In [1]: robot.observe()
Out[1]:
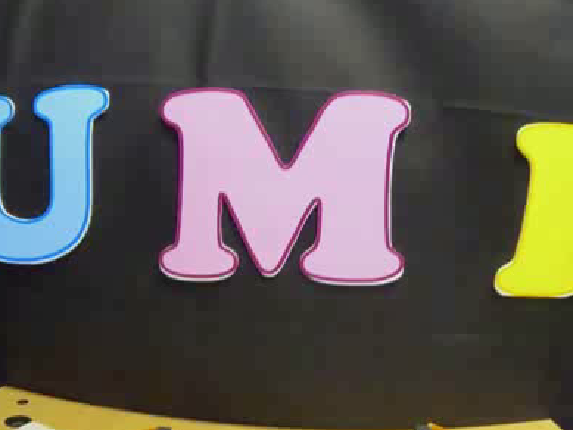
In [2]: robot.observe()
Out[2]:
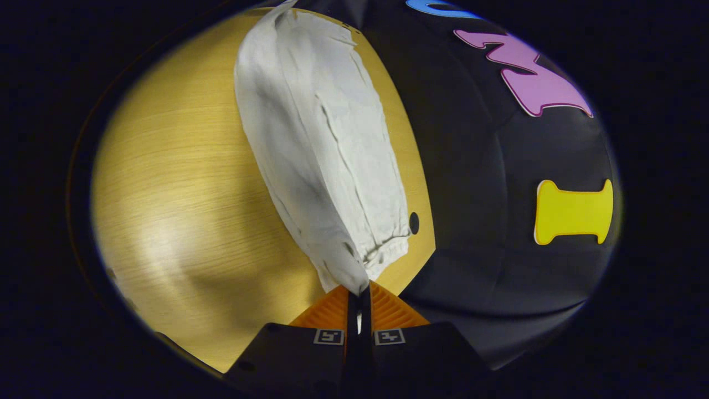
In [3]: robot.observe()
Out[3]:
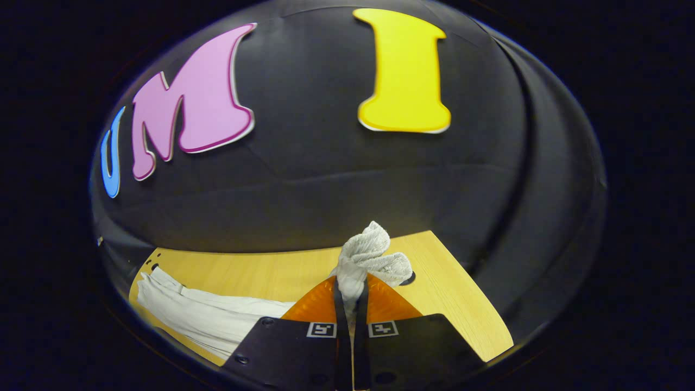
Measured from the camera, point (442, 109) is 22.5 centimeters away.
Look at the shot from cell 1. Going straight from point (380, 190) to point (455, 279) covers 18.8 centimeters.
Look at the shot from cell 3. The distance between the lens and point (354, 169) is 28.0 centimeters.
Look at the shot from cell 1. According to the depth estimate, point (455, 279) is 65.9 centimeters from the camera.
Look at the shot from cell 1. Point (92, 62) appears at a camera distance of 64.1 centimeters.
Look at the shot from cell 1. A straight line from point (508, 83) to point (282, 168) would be 36.7 centimeters long.
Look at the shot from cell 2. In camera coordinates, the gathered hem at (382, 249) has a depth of 28.0 centimeters.
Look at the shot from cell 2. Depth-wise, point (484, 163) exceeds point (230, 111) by 19.2 centimeters.
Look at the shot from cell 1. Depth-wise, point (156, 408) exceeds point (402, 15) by 12.7 centimeters.
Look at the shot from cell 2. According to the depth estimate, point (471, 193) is 36.9 centimeters from the camera.
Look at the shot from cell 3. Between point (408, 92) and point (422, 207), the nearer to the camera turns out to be point (408, 92).
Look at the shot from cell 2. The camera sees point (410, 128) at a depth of 45.6 centimeters.
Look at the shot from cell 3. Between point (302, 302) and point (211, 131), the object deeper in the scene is point (211, 131).
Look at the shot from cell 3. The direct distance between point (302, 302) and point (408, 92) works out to 30.9 centimeters.
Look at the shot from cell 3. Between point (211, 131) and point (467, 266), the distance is 73.6 centimeters.
